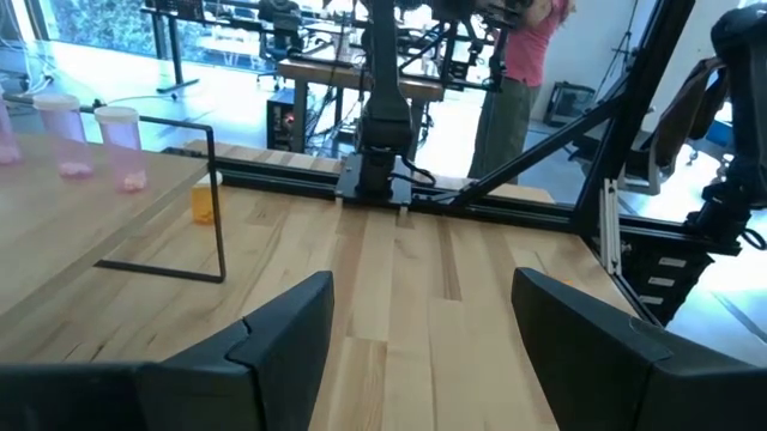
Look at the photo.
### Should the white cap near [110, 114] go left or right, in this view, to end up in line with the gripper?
right

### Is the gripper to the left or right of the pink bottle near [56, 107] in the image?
right

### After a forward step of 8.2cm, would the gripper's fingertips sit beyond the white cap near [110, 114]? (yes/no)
no

